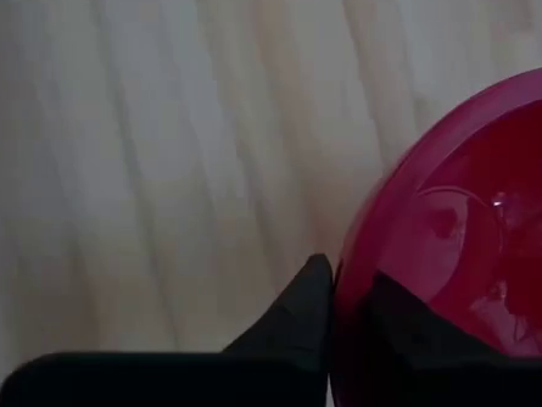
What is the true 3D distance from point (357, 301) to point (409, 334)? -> 19 mm
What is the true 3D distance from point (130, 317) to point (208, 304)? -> 26 mm
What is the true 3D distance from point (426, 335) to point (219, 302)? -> 92 mm
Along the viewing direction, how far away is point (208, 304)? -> 142 mm
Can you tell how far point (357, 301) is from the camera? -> 82 mm
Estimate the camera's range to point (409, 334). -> 63 mm
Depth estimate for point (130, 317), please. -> 136 mm
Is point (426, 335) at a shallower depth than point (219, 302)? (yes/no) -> yes
